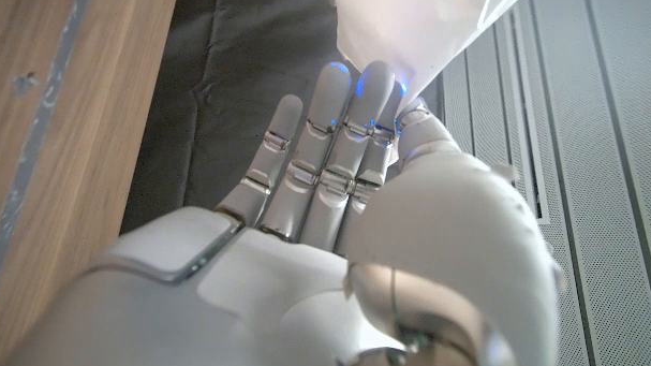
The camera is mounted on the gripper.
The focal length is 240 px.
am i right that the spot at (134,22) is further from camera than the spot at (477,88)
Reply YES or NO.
NO
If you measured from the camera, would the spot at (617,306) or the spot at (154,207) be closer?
The spot at (617,306) and the spot at (154,207) differ in depth, and the closer of them is the spot at (154,207).
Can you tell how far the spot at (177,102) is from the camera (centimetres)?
The depth of the spot at (177,102) is 53.4 centimetres.
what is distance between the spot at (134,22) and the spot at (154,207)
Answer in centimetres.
The direct distance between the spot at (134,22) and the spot at (154,207) works out to 28.6 centimetres.
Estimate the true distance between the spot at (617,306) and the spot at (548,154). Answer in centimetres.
The distance of the spot at (617,306) from the spot at (548,154) is about 60.0 centimetres.
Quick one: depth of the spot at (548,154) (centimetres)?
The spot at (548,154) sits 107.4 centimetres from the camera.
